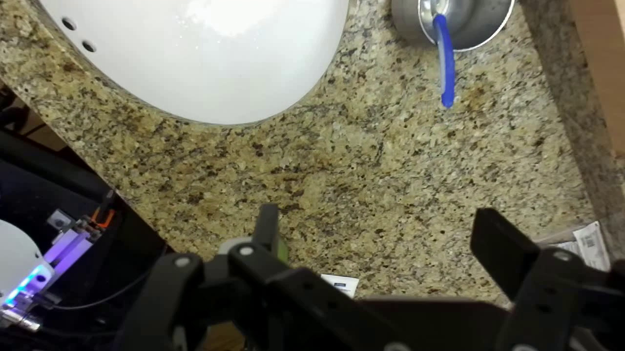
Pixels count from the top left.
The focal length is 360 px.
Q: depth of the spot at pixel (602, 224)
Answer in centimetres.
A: ~50.8 centimetres
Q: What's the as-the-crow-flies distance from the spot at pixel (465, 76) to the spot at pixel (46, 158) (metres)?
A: ~0.658 metres
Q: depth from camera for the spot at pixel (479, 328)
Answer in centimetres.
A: ~8.6 centimetres
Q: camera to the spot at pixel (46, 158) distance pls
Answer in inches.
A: ~23.7 inches
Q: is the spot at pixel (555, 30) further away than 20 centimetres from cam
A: Yes
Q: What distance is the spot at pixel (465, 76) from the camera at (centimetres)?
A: ~42.8 centimetres
